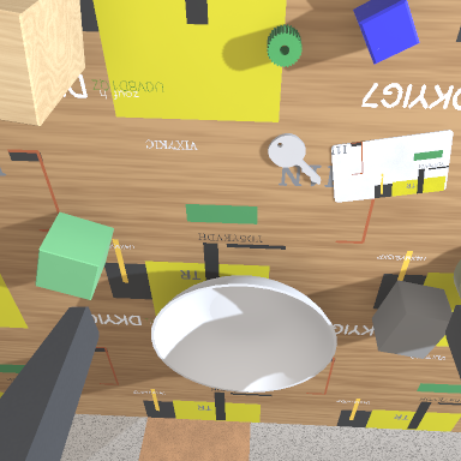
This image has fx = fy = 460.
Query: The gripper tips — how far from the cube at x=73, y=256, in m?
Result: Approximately 0.284 m
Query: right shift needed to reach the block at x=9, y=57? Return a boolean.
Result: False
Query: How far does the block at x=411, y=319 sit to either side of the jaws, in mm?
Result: Right: 135 mm
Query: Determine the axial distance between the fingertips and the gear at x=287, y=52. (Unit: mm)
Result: Approximately 209 mm
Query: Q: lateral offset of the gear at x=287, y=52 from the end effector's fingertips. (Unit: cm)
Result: Right: 1.4 cm
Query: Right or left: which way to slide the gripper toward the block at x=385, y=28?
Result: Right
